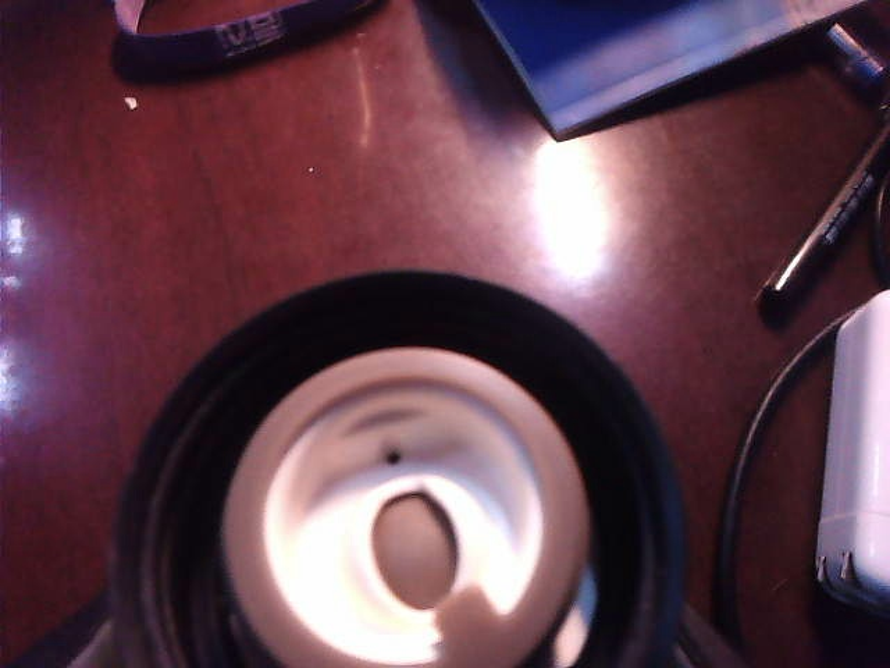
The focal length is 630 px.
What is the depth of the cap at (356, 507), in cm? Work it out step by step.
True size ≈ 4.0 cm
Edge pixels: (225, 507), (586, 507)
Apparent size = 586 − 225 = 361 px
Depth = focal length × true size ÷ apparent size = 630 × 4.0 ÷ 361 = 7.0 cm
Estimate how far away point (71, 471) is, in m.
0.19
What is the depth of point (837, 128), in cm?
22.7
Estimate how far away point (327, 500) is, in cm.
7.3
